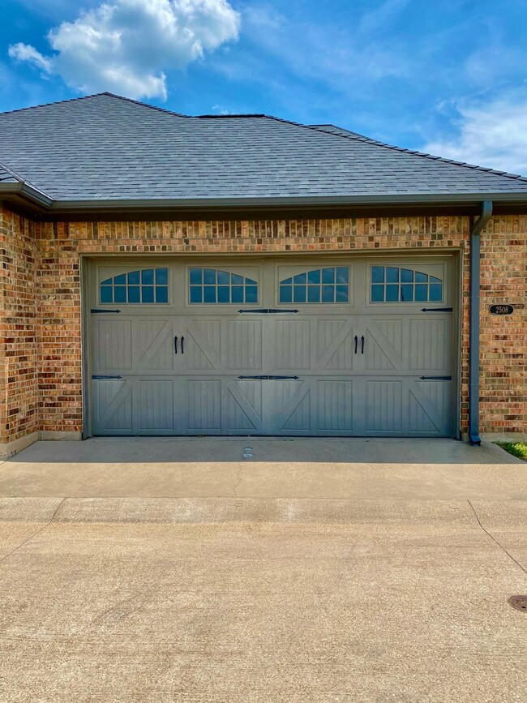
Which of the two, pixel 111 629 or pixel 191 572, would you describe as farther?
pixel 191 572

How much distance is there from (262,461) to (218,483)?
0.82m

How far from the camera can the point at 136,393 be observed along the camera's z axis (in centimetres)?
657

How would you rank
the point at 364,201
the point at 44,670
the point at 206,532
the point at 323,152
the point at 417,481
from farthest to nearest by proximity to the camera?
the point at 323,152, the point at 364,201, the point at 417,481, the point at 206,532, the point at 44,670

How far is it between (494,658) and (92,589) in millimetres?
2399

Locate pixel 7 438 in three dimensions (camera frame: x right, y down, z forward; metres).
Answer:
(-3.17, 1.07, 5.69)

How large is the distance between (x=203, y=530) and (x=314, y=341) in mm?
3271

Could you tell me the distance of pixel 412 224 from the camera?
6.14 m

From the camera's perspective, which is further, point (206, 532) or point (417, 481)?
point (417, 481)

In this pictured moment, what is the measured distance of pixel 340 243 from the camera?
6.18 m

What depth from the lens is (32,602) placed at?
9.45 ft

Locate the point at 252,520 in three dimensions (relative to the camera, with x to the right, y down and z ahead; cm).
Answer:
(-10, 150, 405)

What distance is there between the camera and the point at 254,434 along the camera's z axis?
6559mm

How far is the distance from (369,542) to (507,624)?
1.19m

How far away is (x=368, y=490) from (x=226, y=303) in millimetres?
3219

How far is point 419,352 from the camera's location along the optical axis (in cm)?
639

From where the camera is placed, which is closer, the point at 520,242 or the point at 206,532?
the point at 206,532

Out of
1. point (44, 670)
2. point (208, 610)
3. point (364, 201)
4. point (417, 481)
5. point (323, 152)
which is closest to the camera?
point (44, 670)

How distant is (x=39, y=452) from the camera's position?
19.2 ft

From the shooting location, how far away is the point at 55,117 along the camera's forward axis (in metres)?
9.22

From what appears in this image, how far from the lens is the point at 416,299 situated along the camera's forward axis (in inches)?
251

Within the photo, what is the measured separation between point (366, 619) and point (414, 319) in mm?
4483

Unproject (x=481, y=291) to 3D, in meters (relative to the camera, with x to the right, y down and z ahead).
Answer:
(2.89, -0.80, 6.10)
